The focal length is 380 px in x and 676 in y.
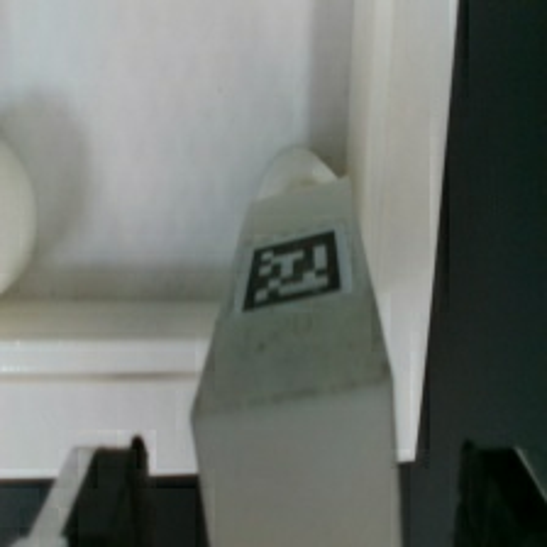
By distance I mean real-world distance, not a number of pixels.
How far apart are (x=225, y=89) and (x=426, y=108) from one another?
7.2 cm

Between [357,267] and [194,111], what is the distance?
3.52 inches

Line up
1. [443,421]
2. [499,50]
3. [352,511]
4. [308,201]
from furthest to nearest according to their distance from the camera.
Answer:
[443,421] → [499,50] → [308,201] → [352,511]

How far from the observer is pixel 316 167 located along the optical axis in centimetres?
14.0

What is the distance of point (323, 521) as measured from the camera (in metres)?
0.06

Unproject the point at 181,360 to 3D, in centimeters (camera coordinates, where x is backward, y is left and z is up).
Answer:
(-13.4, 3.3, -1.8)

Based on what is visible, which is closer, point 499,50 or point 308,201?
point 308,201

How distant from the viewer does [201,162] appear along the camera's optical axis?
150 millimetres

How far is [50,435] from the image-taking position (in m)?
0.13

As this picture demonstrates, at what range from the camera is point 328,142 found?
15.3cm

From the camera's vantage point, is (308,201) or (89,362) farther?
(89,362)

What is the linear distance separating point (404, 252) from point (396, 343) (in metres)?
0.02

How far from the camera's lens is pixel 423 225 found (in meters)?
0.14

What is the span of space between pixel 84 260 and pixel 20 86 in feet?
0.14

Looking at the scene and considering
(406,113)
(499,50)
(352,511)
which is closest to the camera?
(352,511)

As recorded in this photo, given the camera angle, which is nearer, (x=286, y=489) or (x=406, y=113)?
(x=286, y=489)

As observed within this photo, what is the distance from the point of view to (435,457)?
18.2 cm

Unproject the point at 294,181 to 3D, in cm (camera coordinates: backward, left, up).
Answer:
(-13.3, -0.6, 1.7)

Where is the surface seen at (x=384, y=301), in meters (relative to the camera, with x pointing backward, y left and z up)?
(-0.138, -0.038, -0.006)

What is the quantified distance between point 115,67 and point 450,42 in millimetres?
117

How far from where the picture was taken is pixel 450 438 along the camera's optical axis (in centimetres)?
18.1

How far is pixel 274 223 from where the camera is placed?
0.10m

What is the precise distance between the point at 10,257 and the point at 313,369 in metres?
0.12
